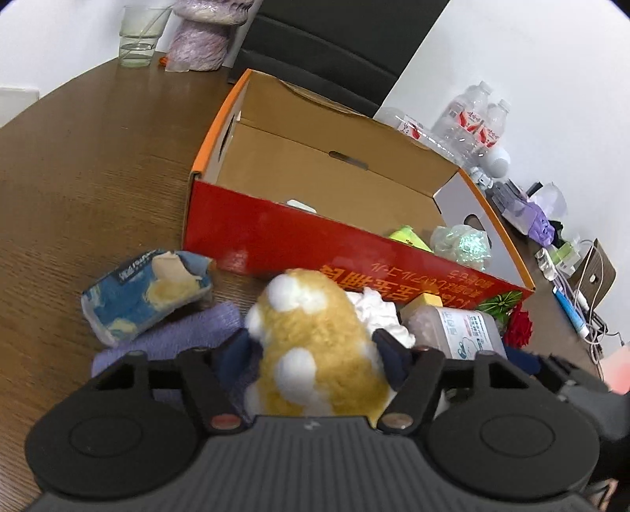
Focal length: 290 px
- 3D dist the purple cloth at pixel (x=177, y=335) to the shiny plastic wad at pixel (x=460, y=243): 27.4 cm
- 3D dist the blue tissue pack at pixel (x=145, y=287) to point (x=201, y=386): 9.2 cm
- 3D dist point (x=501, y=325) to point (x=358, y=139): 28.6 cm
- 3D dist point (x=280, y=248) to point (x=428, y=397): 12.6 cm
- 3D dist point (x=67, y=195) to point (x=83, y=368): 14.0 cm
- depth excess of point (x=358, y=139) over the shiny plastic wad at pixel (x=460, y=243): 7.4 cm
